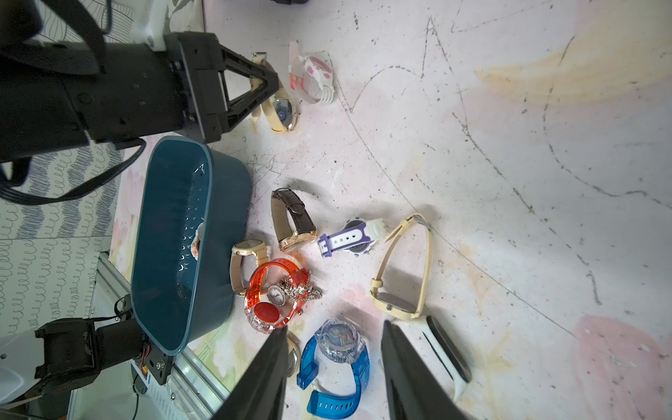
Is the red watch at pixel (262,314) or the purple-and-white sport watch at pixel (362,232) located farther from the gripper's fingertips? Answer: red watch
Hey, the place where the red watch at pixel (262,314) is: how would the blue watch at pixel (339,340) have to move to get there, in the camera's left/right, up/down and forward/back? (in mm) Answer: left 81, up 1, forward 48
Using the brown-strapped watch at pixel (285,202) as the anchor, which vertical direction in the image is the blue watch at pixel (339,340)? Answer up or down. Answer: down
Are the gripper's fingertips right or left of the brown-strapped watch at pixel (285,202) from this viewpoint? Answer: right
